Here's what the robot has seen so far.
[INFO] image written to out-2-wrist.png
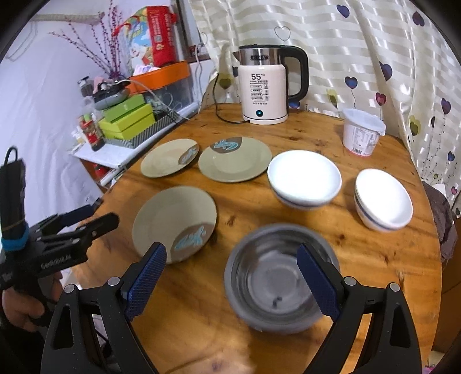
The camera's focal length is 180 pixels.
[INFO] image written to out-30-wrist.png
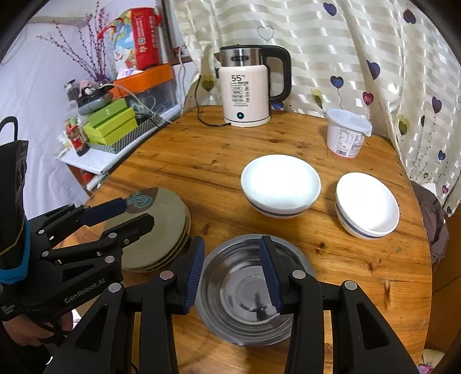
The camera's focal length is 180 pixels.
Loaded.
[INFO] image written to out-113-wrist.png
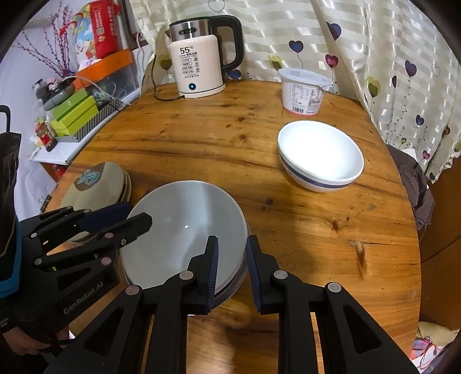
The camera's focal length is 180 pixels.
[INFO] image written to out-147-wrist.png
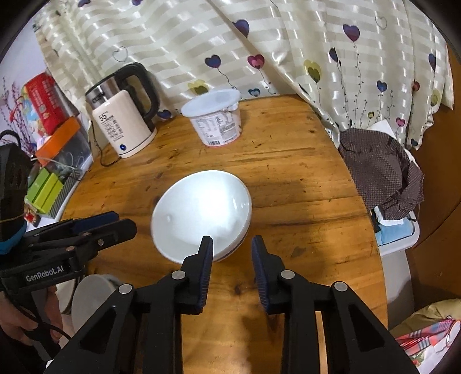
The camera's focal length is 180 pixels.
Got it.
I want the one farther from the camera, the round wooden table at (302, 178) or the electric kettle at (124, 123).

The electric kettle is further away.

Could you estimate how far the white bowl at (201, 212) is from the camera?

The camera is 198 mm from the white bowl at (201, 212).

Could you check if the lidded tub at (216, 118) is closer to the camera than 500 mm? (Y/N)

Y

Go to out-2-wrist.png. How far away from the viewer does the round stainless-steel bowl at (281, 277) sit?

Estimated at 202 mm.

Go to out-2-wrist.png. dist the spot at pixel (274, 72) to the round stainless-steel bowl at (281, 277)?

Approximately 462 mm.

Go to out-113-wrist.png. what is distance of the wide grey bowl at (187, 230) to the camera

Close to 180 mm.

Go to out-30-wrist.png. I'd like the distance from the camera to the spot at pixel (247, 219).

The spot at pixel (247, 219) sits about 270 mm away.

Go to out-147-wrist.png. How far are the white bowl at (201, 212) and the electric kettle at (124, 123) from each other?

My estimate is 369 mm.

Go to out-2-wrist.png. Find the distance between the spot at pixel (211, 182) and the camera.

About 340 mm.

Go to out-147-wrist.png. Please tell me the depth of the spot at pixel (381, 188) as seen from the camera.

Roughly 386 mm from the viewpoint.

